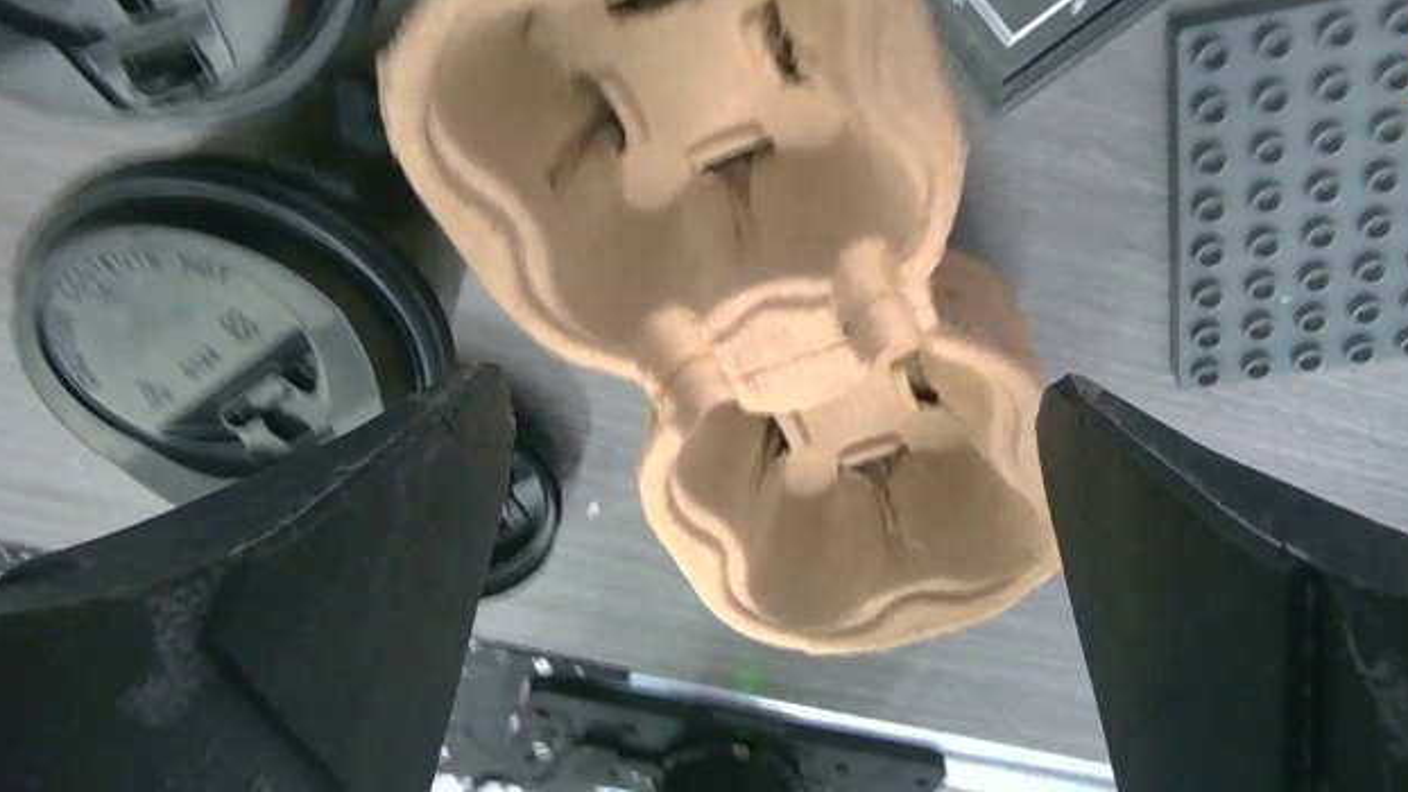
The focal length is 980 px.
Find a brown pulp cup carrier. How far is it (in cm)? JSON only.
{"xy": [673, 125], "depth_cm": 23.7}
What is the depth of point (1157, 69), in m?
0.272
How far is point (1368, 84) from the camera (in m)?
0.263
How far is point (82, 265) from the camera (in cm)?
19.1
